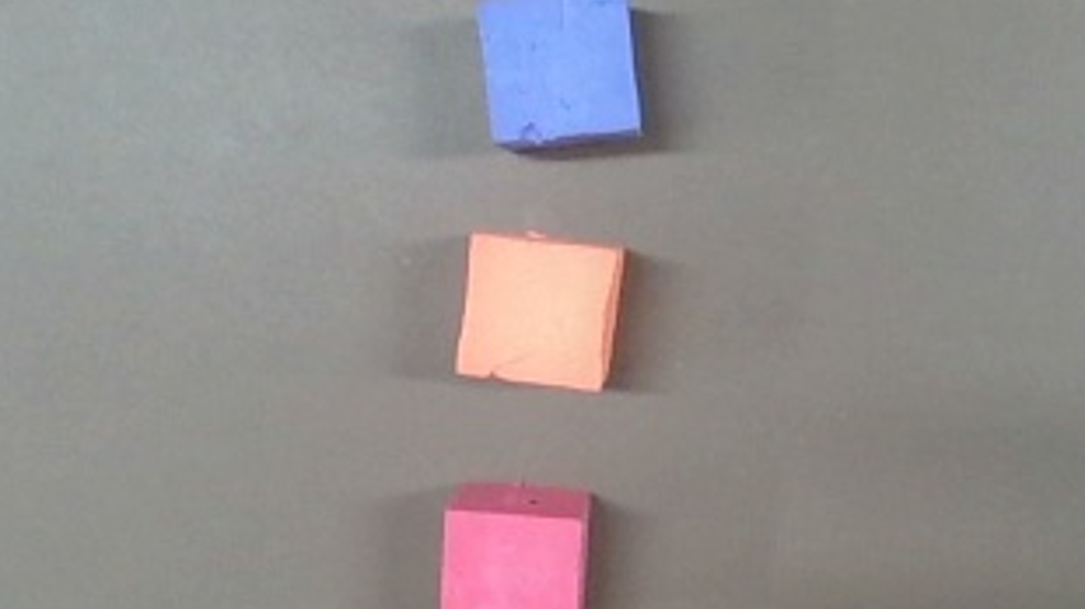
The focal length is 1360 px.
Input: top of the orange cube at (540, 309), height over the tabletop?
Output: About 59 millimeters.
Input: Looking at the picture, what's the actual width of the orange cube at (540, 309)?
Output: About 62 millimeters.
